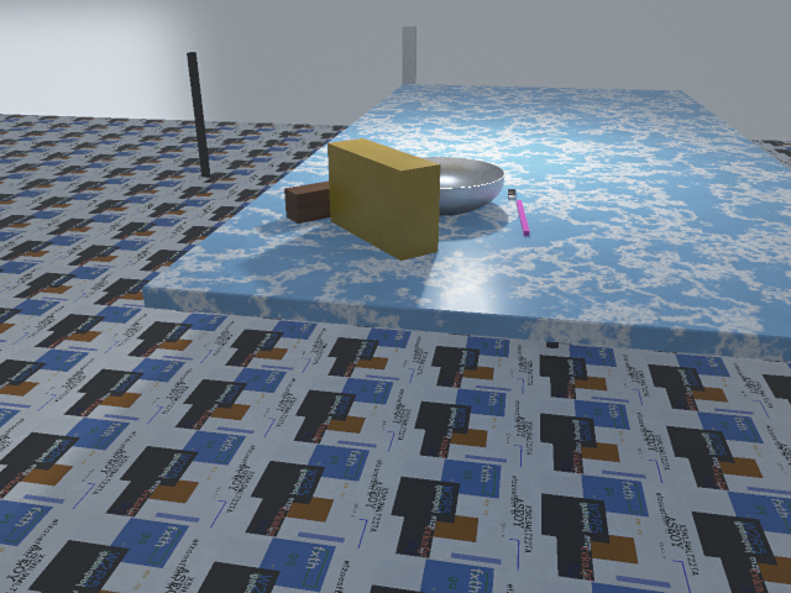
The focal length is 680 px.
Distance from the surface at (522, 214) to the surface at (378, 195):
10.8 inches
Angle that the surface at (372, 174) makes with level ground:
90 deg
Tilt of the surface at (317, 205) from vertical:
0 deg
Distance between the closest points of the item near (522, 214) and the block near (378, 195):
5.8 inches
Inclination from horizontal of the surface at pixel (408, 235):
90 deg
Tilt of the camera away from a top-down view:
65 deg
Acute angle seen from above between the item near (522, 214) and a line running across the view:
85 deg
